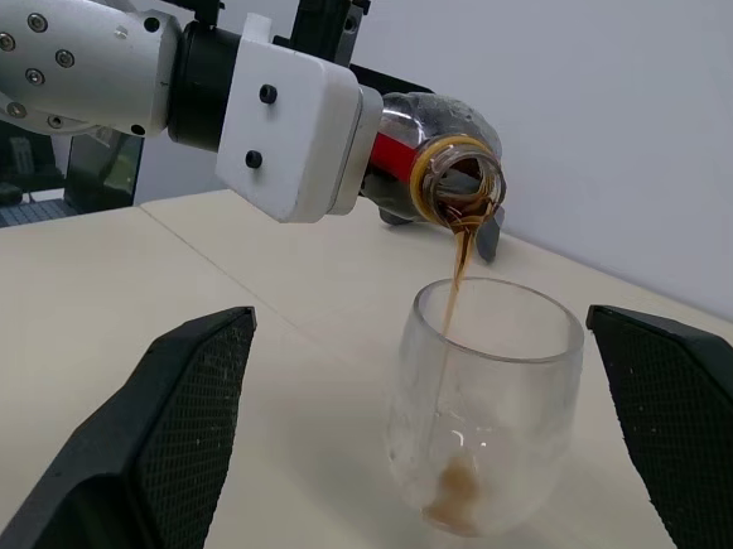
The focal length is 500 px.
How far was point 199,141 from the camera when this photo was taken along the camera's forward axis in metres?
0.19

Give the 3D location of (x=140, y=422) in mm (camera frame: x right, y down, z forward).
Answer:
(-28, 18, 62)

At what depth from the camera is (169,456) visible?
0.212 feet

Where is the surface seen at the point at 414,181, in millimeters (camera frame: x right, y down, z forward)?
(15, -29, 157)

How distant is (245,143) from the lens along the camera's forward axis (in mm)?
159

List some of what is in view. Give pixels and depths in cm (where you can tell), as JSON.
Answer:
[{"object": "bottle", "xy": [434, 148], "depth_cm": 15.3}, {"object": "drink", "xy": [458, 269]}, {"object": "wine glass", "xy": [485, 408]}]

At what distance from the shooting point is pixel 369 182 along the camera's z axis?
169mm

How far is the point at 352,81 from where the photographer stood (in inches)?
5.59

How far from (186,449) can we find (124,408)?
0.034 ft

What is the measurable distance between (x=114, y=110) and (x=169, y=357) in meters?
0.14

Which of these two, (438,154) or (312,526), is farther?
(312,526)

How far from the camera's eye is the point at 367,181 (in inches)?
6.63

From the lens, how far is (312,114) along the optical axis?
140 millimetres

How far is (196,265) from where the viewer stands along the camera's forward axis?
54.6cm

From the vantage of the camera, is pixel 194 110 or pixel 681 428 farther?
pixel 194 110

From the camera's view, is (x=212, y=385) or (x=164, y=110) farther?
(x=164, y=110)

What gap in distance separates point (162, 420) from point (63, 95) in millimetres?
162

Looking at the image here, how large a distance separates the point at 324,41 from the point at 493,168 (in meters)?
0.08
